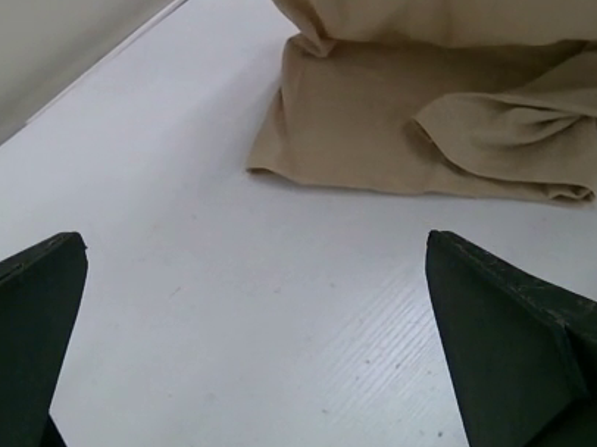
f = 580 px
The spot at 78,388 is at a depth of 43.0 centimetres.
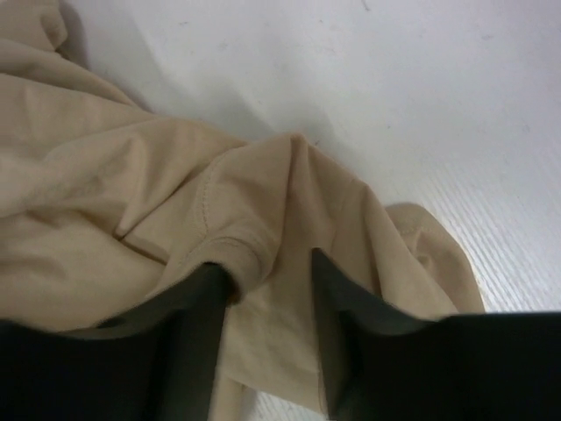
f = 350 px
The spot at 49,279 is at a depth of 16.2 centimetres.
